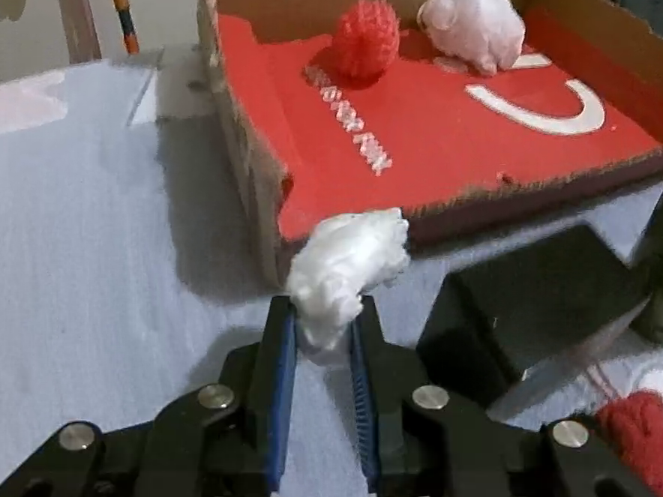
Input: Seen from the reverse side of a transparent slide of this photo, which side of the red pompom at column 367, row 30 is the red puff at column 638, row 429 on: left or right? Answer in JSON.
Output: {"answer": "left"}
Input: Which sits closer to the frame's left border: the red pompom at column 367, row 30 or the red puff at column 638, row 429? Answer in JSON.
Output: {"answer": "the red pompom"}
